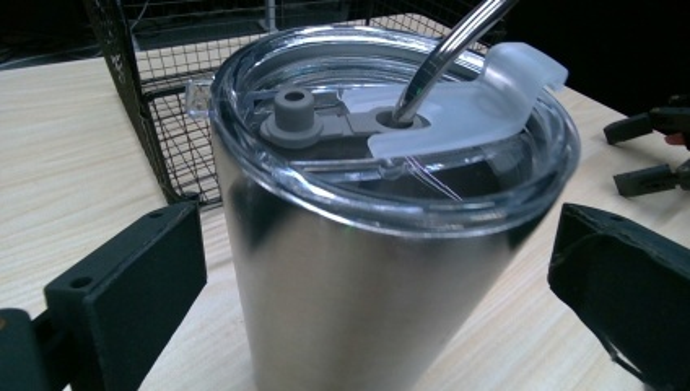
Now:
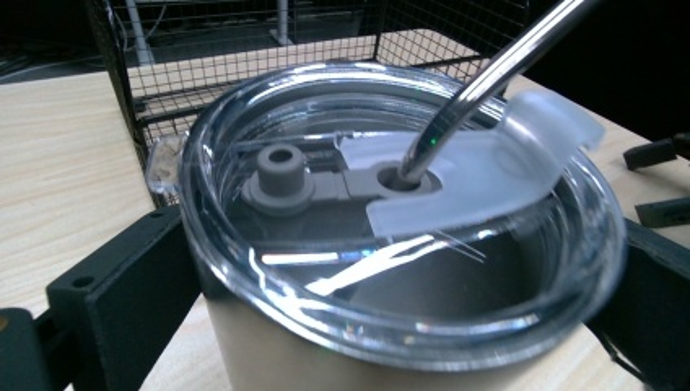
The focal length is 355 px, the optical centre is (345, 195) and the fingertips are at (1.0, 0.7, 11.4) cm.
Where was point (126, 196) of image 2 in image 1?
[128, 175]
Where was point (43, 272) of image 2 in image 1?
[53, 247]
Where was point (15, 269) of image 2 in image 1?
[25, 244]
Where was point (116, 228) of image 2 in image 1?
[120, 207]
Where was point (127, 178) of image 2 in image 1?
[128, 159]
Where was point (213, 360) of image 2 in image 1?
[222, 322]
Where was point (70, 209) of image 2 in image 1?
[75, 188]
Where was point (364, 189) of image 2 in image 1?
[365, 127]
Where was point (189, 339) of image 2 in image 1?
[199, 303]
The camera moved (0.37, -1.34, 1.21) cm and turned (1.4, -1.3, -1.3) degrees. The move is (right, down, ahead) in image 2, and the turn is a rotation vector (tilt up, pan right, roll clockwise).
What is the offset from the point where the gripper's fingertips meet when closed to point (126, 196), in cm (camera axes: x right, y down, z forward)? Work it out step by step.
Match in image 1: (128, 175)
Lens distortion: small
With the camera's turn undone = (128, 175) rotated by (-1.4, 1.3, 1.3) degrees = (140, 179)
Shift in y = 179 - 196 = -17 px
Pixels from centre = 179 - 195 = -16 px
Depth = (focal length · move down - pixels from centre · move ahead) / shift = (355 · (-1.34) - (-16) · 1.21) / (-17) = (-475.7 - (-19.36)) / (-17) = -456.34 / (-17) = 26.8 cm
Right of the camera ≈ -16.7 cm
Down from the camera ≈ 0.0 cm
Offset = (right, down, depth) - fingertips = (-16.7, 0.0, 26.8) - (1.0, 0.7, 11.4) = (-17.7, -0.7, 15.4) cm
Between the fingers? no
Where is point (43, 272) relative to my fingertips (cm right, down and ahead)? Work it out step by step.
Match in image 1: (53, 247)
Lens distortion: small
With the camera's turn undone = (53, 247) rotated by (-1.4, 1.3, 1.3) degrees = (64, 248)
Shift in y = 248 - 272 = -24 px
Pixels from centre = 248 - 195 = 53 px
Depth = (focal length · move down - pixels from centre · move ahead) / shift = (355 · (-1.34) - 53 · 1.21) / (-24) = (-475.7 - 64.13) / (-24) = -539.83 / (-24) = 22.5 cm
Right of the camera ≈ -19.4 cm
Down from the camera ≈ 4.9 cm
Offset = (right, down, depth) - fingertips = (-19.4, 4.9, 22.5) - (1.0, 0.7, 11.4) = (-20.4, 4.2, 11.1) cm
Between the fingers? no
